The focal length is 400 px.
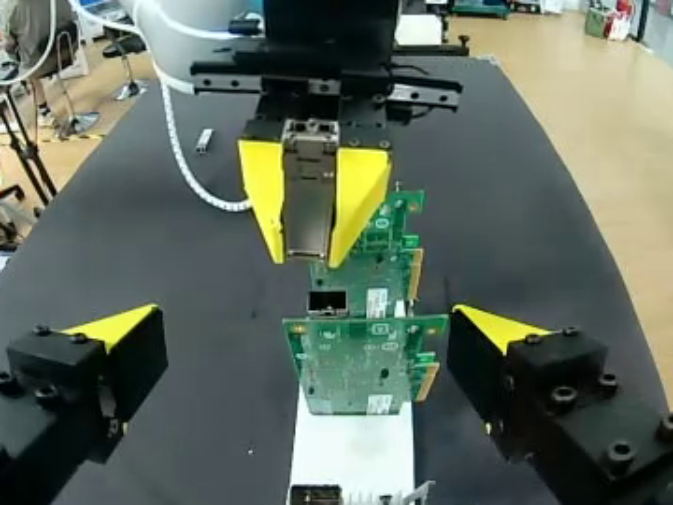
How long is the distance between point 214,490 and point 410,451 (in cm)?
13.3

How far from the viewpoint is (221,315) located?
1.079 feet

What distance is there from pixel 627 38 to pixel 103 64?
534.2 cm

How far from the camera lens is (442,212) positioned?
39.6 cm

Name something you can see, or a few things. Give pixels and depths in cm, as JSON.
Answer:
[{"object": "small metal socket", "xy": [329, 296], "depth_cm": 15.5}, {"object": "small silver module", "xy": [305, 159], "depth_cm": 9.6}]

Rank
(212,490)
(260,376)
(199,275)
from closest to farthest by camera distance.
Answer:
(212,490), (260,376), (199,275)

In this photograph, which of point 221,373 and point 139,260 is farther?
point 139,260

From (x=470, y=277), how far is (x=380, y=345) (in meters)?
0.201

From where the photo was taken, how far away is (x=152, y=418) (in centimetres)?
26.3

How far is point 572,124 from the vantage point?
178.2 centimetres

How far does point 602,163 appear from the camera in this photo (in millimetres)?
1547

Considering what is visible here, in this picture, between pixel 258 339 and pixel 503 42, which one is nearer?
pixel 258 339

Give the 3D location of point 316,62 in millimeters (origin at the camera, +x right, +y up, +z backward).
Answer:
(-9, 89, -172)

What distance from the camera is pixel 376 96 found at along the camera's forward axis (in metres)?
0.175

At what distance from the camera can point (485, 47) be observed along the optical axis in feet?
8.257

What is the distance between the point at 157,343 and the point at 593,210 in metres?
1.685

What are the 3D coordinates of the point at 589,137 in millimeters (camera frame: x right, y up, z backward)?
(1334, 530, -1692)

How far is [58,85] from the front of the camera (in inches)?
95.26
